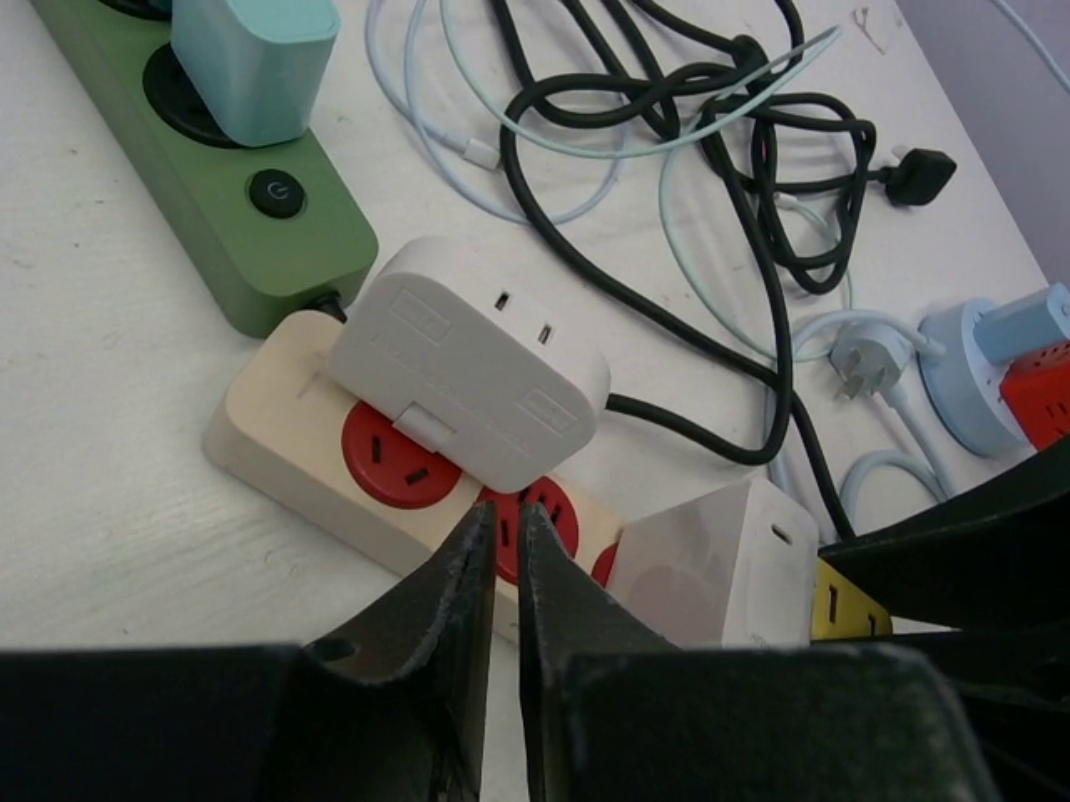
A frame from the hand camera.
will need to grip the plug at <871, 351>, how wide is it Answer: 0.036 m.
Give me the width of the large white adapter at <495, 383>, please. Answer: 0.063 m.
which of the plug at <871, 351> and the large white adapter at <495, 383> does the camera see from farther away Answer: The plug.
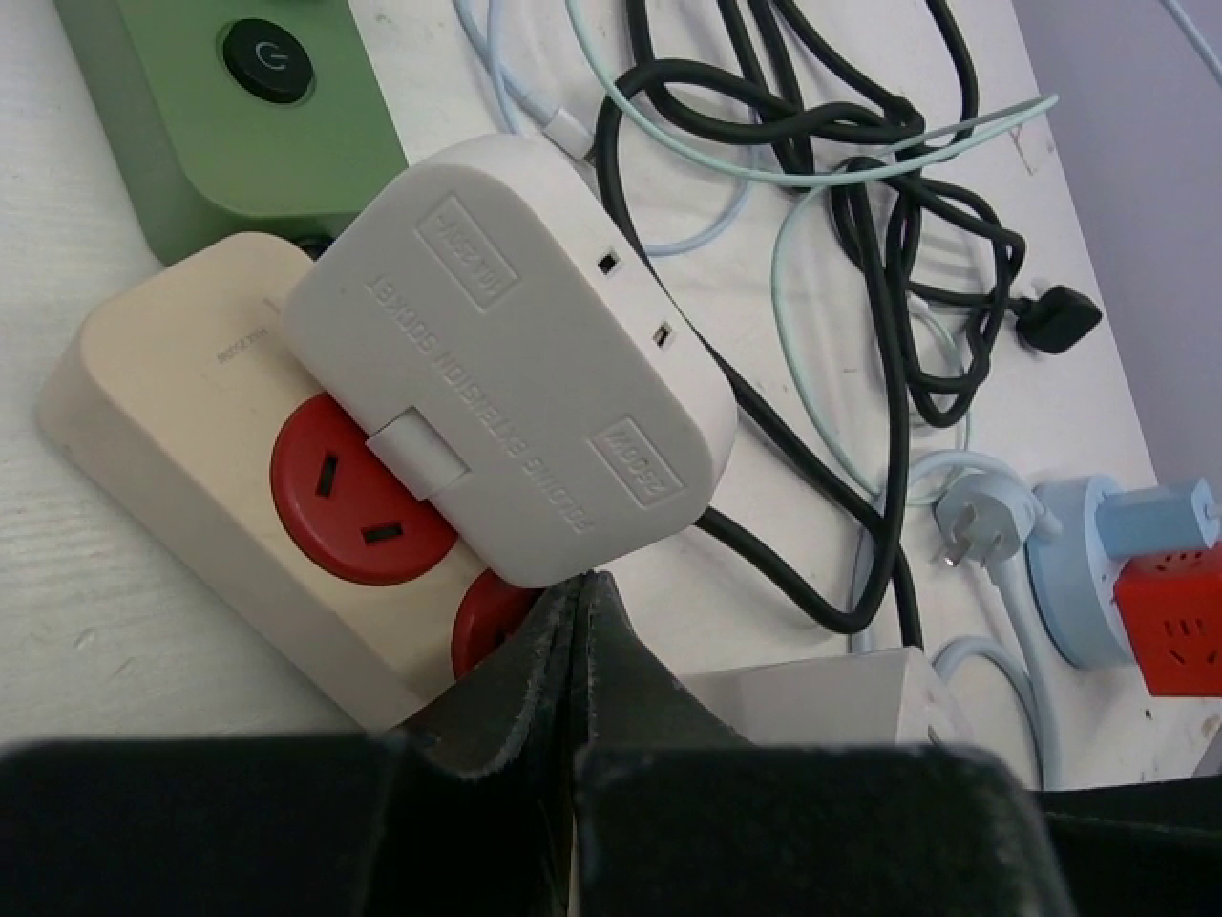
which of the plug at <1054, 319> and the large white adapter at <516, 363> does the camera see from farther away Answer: The plug.
